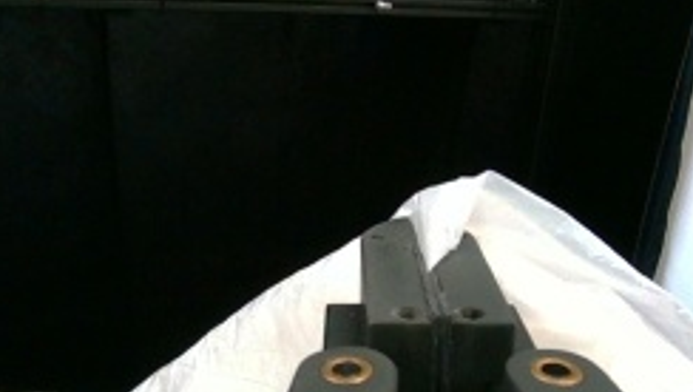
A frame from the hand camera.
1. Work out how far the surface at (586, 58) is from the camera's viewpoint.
Approx. 144.8 centimeters.
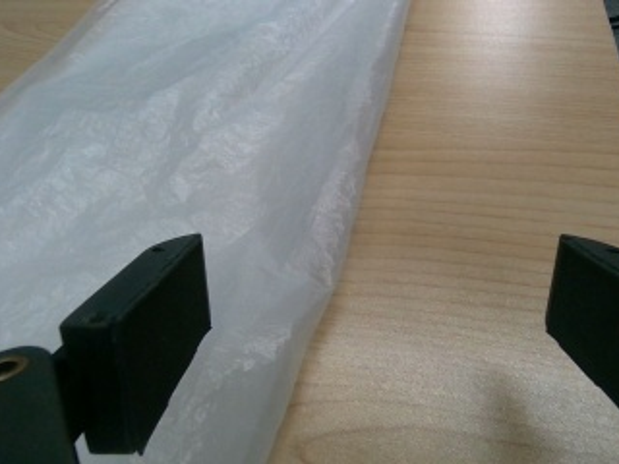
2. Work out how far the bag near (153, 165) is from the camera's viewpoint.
Approx. 20.0 centimeters.
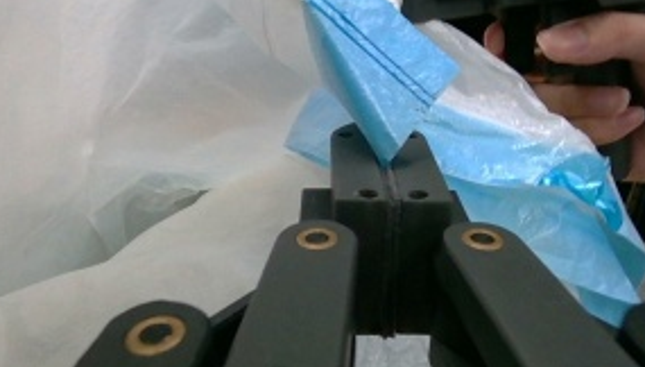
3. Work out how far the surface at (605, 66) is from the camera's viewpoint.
Approx. 20.2 centimeters.
